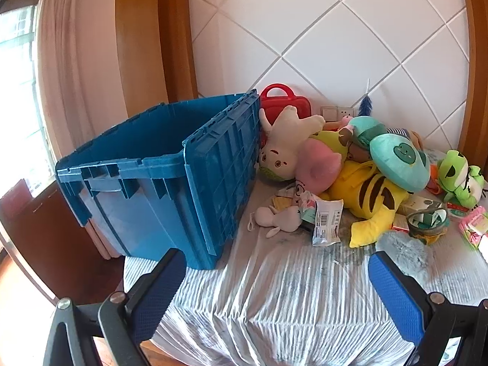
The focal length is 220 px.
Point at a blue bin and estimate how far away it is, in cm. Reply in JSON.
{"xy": [165, 179], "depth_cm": 29.0}
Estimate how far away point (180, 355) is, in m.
0.550
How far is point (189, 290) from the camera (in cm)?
41.8
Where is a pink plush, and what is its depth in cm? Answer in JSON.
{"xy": [318, 169], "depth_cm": 52.7}
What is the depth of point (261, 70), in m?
0.959
